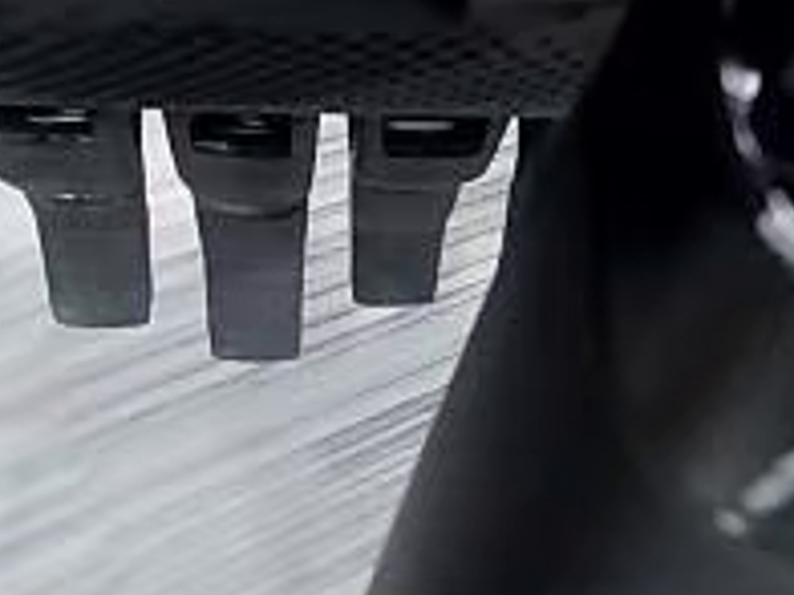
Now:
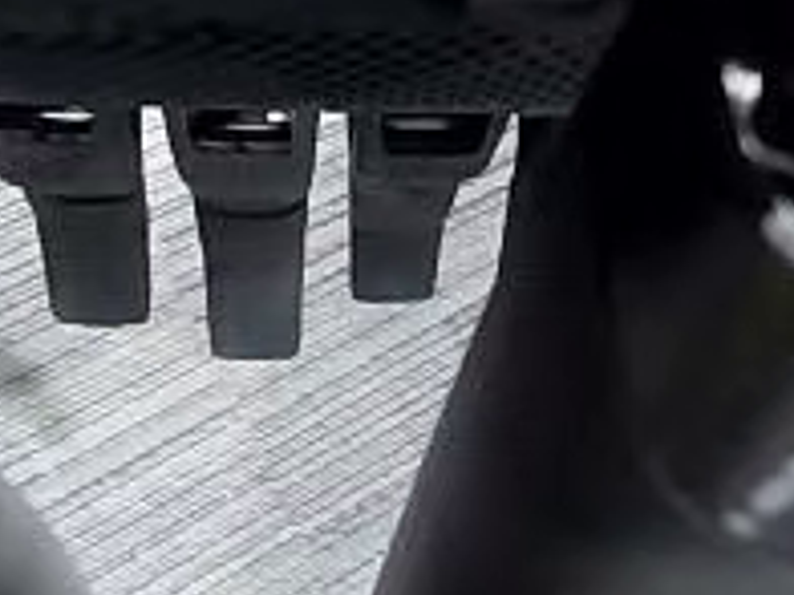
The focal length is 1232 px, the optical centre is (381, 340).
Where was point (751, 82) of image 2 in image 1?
on the gripper
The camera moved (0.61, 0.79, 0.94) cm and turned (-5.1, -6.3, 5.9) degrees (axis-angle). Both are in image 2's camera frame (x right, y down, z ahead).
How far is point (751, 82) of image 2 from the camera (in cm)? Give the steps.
Same point in image 1: it moves with the camera, so can't triangulate
Depth by eye: about 5.9 cm
